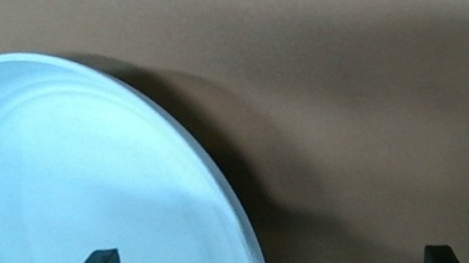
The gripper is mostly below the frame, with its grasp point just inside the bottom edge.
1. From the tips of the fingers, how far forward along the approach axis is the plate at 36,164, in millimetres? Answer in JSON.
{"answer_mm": 77}
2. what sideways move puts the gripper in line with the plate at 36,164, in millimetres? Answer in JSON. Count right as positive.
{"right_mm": -115}
